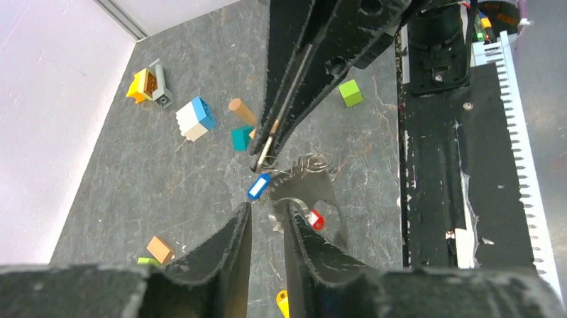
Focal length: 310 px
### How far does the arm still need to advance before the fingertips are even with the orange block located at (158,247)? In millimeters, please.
Around 145 mm

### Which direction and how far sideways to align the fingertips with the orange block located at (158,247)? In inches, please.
7.2 in to the left

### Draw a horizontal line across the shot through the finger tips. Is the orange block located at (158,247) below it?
Yes

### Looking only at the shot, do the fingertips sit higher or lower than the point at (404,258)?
Higher

